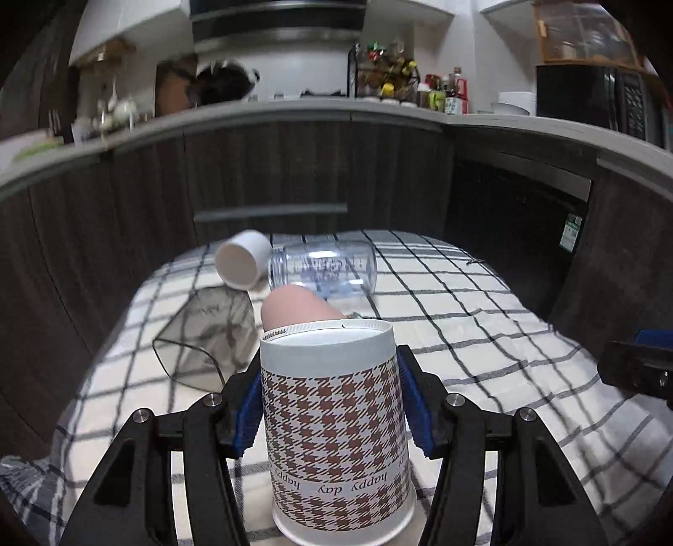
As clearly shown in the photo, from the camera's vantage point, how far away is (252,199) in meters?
0.883

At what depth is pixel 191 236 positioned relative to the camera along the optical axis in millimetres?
913

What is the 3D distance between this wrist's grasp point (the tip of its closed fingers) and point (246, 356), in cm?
13.9

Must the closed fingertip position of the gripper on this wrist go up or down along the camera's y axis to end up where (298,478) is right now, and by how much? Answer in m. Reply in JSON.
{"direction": "down", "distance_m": 0.033}

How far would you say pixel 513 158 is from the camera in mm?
530

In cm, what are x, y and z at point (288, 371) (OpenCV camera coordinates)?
(-1.4, 2.7, 7.7)

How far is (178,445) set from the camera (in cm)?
6.2

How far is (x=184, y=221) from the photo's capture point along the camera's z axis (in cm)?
87.8

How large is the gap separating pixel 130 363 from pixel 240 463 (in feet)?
0.565

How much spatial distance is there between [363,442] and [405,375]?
33 mm

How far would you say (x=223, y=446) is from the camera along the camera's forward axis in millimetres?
61

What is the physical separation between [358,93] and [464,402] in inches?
54.54

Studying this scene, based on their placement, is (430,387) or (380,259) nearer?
(430,387)

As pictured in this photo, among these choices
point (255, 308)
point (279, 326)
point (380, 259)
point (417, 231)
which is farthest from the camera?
point (417, 231)

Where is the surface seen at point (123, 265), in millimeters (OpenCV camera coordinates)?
(-931, -91, 864)

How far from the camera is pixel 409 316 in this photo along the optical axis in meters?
0.302

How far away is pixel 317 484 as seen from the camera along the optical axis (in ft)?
0.227

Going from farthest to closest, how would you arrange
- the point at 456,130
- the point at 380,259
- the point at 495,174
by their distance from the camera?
the point at 456,130
the point at 495,174
the point at 380,259

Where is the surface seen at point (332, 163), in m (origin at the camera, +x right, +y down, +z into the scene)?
(-0.001, -0.437, 0.852)

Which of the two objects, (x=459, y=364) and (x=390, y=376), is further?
(x=459, y=364)

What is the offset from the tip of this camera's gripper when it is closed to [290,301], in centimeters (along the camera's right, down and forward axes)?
(-3.6, -2.1, 8.6)

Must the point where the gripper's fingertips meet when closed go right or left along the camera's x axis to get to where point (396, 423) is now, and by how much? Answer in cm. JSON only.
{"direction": "right", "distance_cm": 2.3}

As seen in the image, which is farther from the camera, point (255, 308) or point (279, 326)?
point (255, 308)

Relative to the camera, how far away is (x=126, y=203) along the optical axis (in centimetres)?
77.6

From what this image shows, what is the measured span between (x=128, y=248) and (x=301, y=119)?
909mm

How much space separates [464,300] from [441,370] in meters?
0.143

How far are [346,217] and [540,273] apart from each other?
0.704 m
